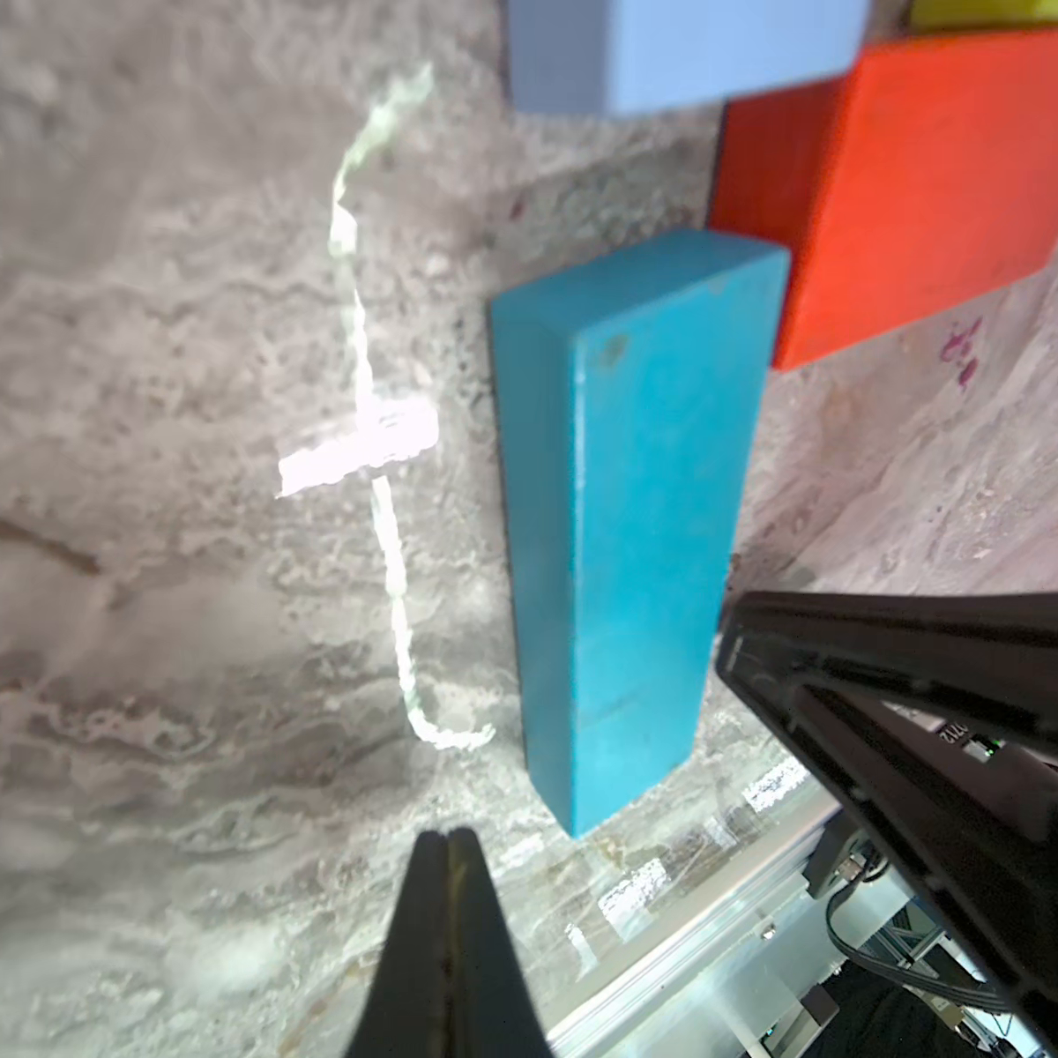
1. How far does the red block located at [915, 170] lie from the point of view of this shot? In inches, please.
2.6 inches
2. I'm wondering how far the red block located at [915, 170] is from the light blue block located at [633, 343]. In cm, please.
4.0 centimetres
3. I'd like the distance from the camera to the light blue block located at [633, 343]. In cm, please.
5.7 centimetres
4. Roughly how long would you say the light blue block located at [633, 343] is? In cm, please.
8.6 centimetres
